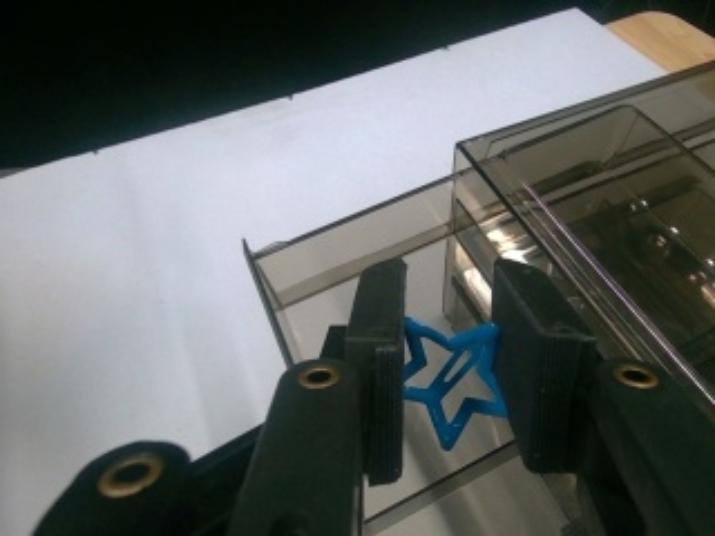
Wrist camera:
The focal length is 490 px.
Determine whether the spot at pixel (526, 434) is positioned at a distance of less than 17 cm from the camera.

Yes

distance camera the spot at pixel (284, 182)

29.9 cm

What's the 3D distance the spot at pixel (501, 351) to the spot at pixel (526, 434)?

1.7 cm

